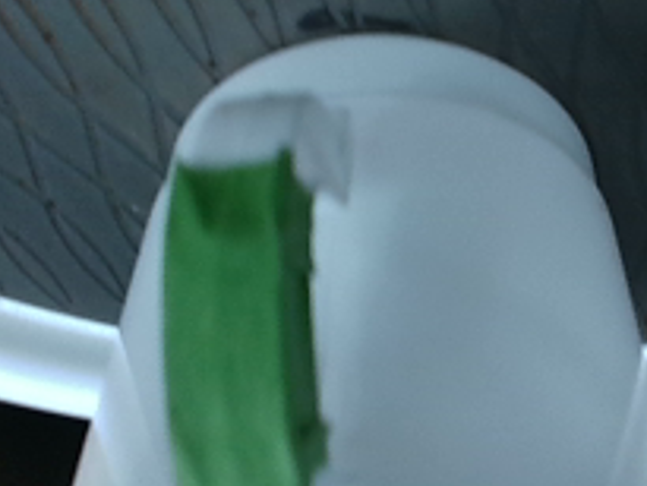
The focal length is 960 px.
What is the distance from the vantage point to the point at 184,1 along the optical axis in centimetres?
12.2

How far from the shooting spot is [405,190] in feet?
0.366

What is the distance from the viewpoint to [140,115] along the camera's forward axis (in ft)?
0.452

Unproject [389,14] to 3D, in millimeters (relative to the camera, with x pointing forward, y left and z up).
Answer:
(121, -8, 29)

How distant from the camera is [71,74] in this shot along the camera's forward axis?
0.132 meters

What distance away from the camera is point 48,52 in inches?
5.10

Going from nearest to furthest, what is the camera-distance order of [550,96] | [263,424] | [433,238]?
[263,424] → [433,238] → [550,96]

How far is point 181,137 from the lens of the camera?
0.140 m

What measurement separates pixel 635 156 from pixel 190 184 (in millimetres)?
91

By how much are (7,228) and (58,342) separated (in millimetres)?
26

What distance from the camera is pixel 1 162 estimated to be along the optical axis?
14.7cm

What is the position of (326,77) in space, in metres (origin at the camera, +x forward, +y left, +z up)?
(0.122, 0.000, 0.021)

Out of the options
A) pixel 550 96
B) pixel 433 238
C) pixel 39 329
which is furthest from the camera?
pixel 39 329

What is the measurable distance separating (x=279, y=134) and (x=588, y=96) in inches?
2.91

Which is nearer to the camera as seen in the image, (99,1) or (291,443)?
(291,443)

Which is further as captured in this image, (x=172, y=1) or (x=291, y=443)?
(x=172, y=1)

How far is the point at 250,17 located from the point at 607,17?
45 mm

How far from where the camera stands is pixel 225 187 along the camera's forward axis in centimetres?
6.4

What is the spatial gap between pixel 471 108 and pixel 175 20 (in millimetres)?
39

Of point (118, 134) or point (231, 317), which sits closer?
point (231, 317)

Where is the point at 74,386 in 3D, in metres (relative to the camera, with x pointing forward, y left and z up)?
(0.176, 0.044, -0.025)

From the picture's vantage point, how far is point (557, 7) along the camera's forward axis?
11.8cm
